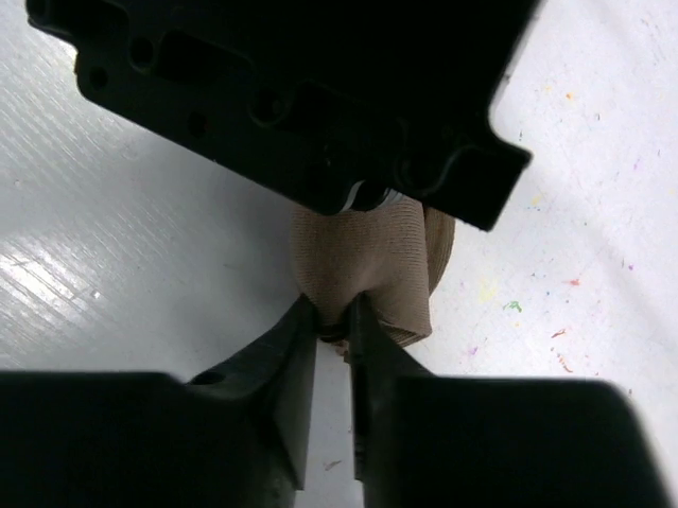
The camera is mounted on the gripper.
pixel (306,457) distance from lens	15.9 centimeters
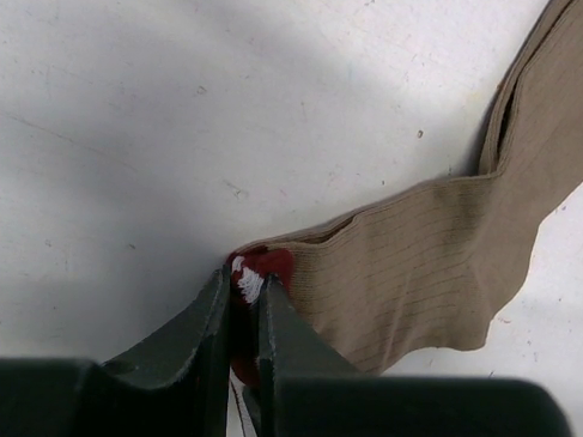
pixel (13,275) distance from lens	11.9 centimeters
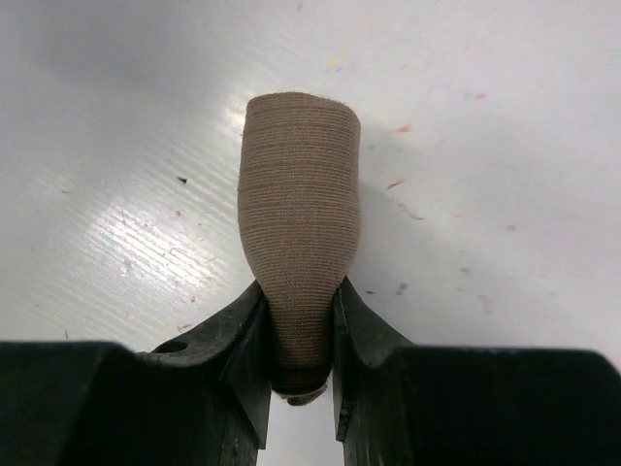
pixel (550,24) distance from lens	18.5 centimeters
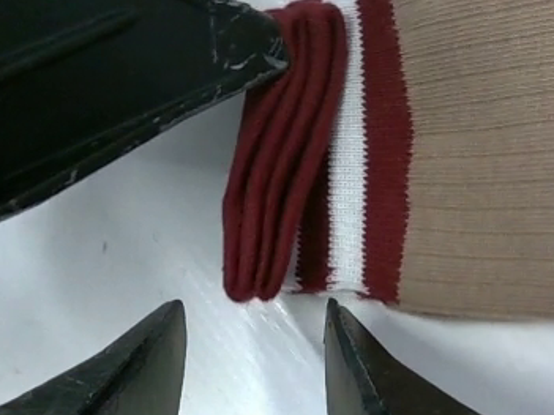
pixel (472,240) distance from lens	14.1 centimeters
